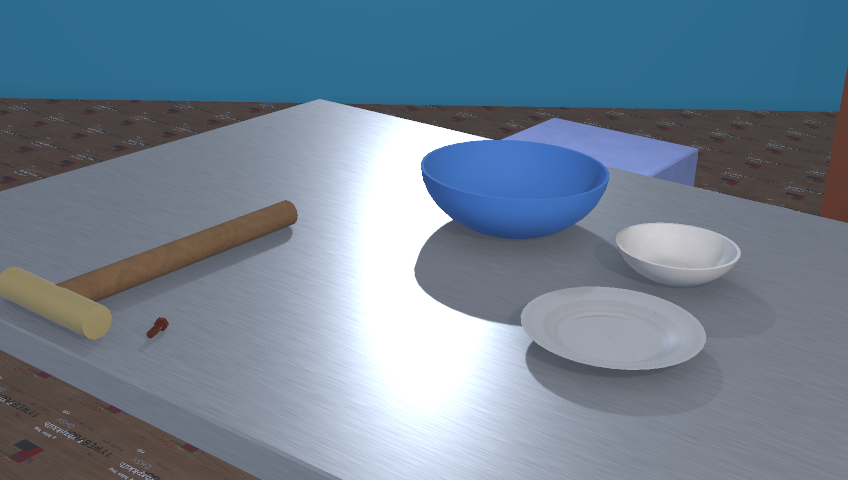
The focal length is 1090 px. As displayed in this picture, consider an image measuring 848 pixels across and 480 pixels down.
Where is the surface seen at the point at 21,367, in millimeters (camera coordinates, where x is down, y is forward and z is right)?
(274, 2330, -864)

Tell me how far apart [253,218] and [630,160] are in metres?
1.40

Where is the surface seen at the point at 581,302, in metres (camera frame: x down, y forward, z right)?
(0.051, 0.890, 0.129)

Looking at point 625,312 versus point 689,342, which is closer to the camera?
point 689,342

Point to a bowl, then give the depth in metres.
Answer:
[677,253], 1.003 metres

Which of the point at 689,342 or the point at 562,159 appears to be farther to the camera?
the point at 562,159

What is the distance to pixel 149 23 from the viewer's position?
4.23 metres

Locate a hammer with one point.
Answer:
[133, 271]

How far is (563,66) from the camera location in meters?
4.40

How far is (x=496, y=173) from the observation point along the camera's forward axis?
1.14m

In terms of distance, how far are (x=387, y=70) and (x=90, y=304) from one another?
142.45 inches

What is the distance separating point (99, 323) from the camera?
822 mm

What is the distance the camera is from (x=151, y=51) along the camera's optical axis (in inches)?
168.06

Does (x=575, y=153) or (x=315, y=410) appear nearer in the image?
(x=315, y=410)

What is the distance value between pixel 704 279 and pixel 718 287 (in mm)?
34

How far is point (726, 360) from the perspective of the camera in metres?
0.83

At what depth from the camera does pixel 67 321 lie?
2.689ft

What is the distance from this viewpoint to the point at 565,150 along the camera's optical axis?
3.668ft

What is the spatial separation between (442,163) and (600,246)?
7.35 inches
